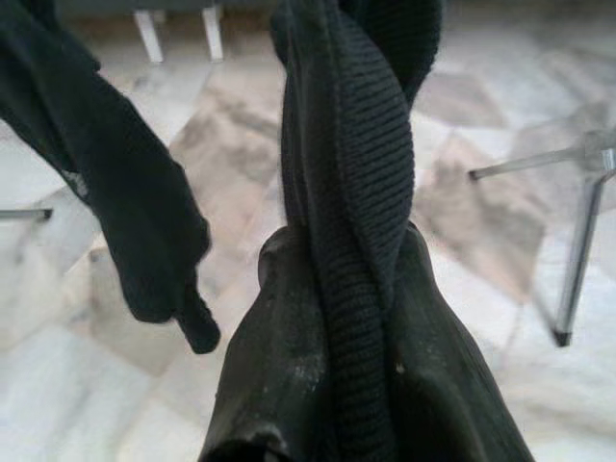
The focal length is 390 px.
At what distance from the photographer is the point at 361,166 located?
0.059 meters

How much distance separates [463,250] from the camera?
84.6 cm

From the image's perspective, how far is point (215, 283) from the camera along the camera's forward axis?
79.1 cm

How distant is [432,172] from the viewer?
38.18 inches

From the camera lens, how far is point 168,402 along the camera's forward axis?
2.206 ft

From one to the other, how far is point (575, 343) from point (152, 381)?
0.805 meters

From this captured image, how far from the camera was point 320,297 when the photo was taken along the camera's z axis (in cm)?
6.2

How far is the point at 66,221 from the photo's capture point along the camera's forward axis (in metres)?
0.879

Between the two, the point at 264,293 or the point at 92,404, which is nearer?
the point at 264,293

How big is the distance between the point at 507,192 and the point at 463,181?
108mm

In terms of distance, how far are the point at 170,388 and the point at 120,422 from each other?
0.095m

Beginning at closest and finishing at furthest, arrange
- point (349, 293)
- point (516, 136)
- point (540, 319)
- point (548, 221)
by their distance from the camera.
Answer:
1. point (349, 293)
2. point (540, 319)
3. point (548, 221)
4. point (516, 136)

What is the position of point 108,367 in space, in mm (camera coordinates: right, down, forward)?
(-375, 248, 713)

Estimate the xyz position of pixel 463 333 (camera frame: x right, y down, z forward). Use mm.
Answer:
(24, 15, 59)

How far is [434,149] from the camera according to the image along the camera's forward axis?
1015 millimetres

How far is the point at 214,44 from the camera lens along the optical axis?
3.772ft

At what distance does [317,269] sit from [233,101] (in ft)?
3.678

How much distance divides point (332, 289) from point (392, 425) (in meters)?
0.022

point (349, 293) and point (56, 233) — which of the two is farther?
point (56, 233)

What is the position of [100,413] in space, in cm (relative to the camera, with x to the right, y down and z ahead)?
(-36.4, 31.3, 66.8)

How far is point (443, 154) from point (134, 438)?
0.928 metres

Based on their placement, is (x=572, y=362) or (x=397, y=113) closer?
(x=397, y=113)

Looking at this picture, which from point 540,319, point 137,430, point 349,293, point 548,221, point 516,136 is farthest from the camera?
point 516,136
